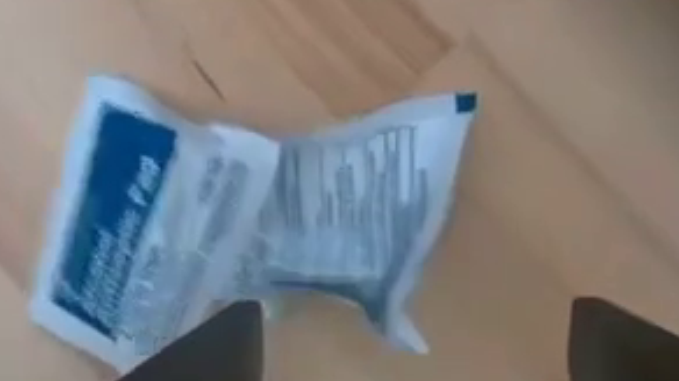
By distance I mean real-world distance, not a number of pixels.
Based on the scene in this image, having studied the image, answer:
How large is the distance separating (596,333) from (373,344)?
5.5 cm

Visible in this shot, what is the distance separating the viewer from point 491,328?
140 mm

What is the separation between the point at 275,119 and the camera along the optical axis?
14.0 cm

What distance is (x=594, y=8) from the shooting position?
13.3cm

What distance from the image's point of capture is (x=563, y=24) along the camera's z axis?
5.26 inches

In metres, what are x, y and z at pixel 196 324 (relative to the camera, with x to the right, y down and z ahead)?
(-0.026, 0.024, 0.137)

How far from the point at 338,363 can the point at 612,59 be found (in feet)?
0.25

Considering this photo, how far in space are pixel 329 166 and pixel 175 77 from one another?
0.03 metres

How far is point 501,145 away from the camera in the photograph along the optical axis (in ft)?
0.45

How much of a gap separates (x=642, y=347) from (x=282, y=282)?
69mm

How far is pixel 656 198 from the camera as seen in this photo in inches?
5.38

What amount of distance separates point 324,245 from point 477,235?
28 mm

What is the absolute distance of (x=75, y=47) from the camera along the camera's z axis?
0.14 m

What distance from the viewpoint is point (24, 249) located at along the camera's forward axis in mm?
146

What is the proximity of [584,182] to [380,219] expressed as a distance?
3.8 centimetres

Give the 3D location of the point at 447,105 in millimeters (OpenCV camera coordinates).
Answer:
(19, -15, 135)

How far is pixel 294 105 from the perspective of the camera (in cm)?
13.9

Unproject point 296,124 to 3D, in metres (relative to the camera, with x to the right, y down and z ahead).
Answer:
(-0.008, -0.012, 0.139)
